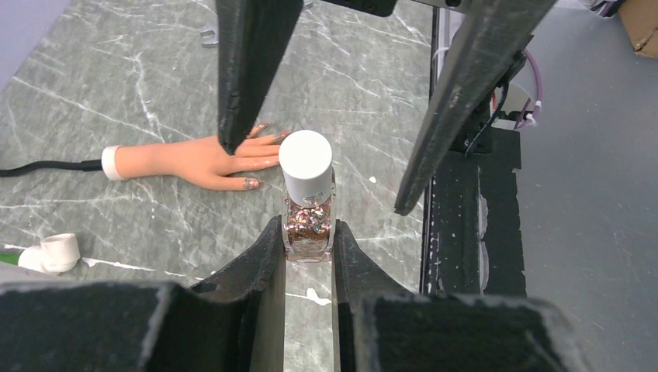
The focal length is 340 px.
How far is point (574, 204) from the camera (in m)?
0.449
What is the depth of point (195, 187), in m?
0.472
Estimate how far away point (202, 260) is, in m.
0.427
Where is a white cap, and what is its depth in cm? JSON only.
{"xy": [305, 151], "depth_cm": 9.8}
